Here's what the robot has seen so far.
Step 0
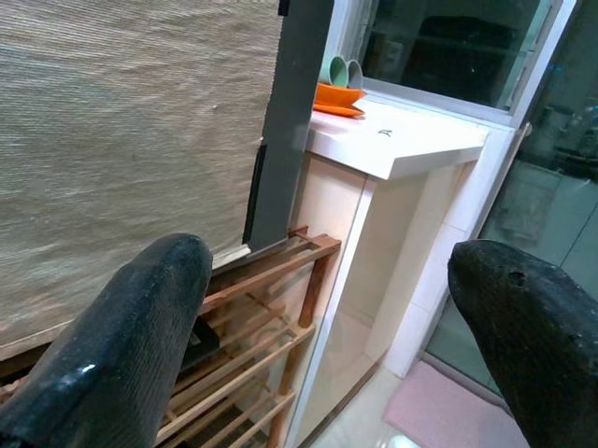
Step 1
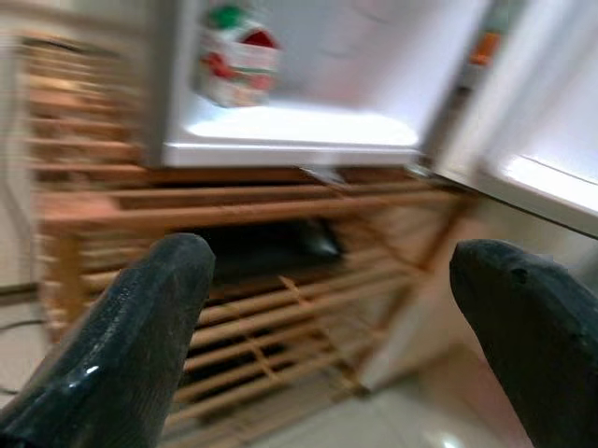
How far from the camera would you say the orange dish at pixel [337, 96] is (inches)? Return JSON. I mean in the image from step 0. {"result_in": 33.8}
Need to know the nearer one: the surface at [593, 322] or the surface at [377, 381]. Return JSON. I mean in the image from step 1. {"result": "surface at [593, 322]"}
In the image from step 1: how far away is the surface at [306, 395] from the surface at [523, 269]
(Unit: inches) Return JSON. {"result_in": 38.2}
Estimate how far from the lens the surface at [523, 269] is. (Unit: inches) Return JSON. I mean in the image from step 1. {"result_in": 2.9}
